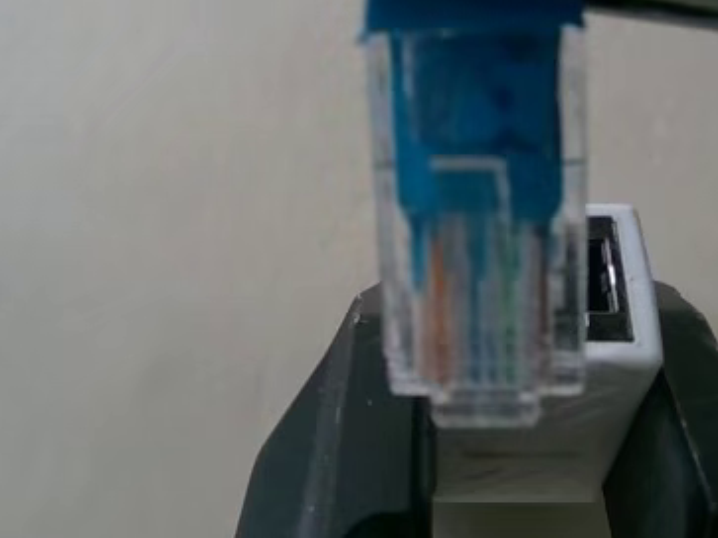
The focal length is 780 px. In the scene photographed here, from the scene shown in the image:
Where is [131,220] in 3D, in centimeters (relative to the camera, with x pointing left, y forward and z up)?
(3.3, 11.8, 0.7)

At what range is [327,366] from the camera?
74 mm

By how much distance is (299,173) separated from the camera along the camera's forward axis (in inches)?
4.65

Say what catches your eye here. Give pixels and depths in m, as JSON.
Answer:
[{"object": "white coupler", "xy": [572, 446], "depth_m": 0.076}]

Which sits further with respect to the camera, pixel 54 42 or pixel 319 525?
pixel 54 42

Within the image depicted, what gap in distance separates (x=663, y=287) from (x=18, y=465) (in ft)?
0.274

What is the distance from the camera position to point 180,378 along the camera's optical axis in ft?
0.353

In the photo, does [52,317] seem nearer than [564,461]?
No

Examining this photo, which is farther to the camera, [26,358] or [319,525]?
[26,358]

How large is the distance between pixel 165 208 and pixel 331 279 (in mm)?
28

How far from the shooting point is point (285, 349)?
0.352ft

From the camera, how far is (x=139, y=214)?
0.387ft

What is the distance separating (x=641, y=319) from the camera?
68mm

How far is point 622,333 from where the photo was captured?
6.7 cm

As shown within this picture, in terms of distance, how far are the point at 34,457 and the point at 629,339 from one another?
0.078 m

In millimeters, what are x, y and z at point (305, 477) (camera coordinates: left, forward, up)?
(4, 64, -17)

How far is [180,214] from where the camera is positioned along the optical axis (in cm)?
11.7
